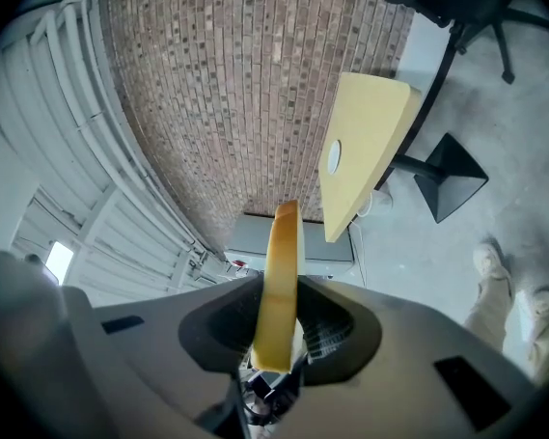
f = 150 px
**Question:** Would you say the table at (362, 150) or the plate at (333, 157) is farther from the camera?
**Answer:** the plate

**Question:** Give the 3D distance separating the plate at (333, 157) and the surface at (323, 256).
**Answer:** 132 centimeters

**Question:** delta depth the surface at (366, 250) vs the surface at (333, 96)?
**Answer:** 70 centimeters

**Question:** How far away from the viewer does the surface at (323, 256) sit?
**Answer:** 167 centimeters

**Question:** Verify: the surface at (292, 155) has smaller depth from the camera than the surface at (243, 227).
**Answer:** yes

**Question:** The surface at (404, 263) to the table at (362, 150), how far?
**Answer:** 105 centimeters

